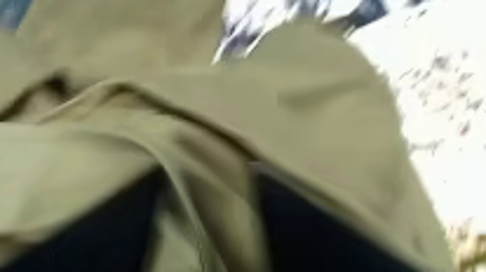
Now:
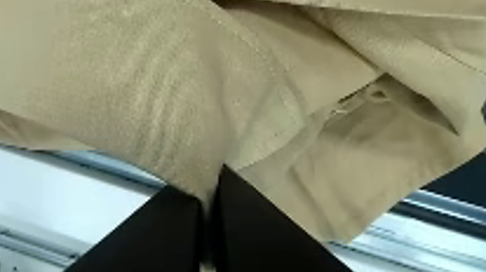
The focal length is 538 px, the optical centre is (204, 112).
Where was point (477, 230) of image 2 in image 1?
out of view
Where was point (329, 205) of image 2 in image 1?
out of view
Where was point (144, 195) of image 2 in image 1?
out of view
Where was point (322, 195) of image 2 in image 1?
out of view
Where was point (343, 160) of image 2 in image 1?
out of view
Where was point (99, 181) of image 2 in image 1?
out of view
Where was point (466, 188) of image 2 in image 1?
out of view
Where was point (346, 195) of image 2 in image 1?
out of view
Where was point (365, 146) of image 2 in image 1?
out of view
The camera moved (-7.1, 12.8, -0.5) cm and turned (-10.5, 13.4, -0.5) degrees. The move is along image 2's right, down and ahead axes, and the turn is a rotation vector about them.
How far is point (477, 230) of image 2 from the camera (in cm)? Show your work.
In image 1: out of view, so can't triangulate
Depth by eye ~ 40.8 cm
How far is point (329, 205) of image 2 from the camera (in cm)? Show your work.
In image 1: out of view, so can't triangulate
Depth by eye ~ 40.9 cm
